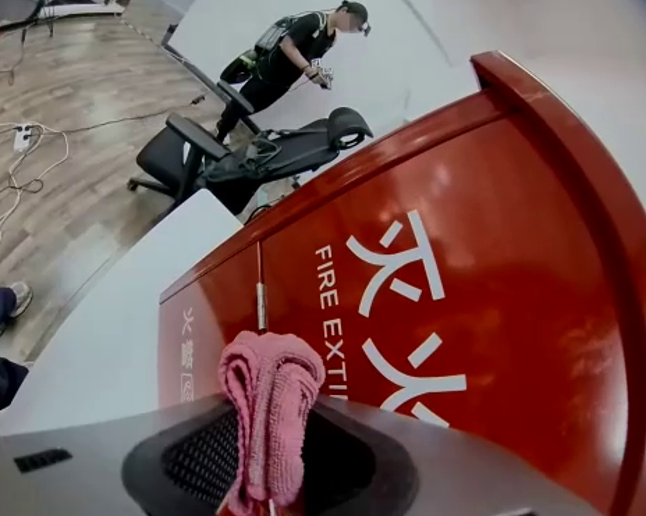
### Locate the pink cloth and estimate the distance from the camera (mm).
column 268, row 397, 71 millimeters

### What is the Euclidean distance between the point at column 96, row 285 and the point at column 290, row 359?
408 millimeters

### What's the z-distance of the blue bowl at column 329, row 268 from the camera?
blue bowl not visible

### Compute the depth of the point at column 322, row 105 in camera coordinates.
2093 millimeters

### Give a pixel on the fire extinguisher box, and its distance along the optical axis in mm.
column 460, row 270, 87 millimeters

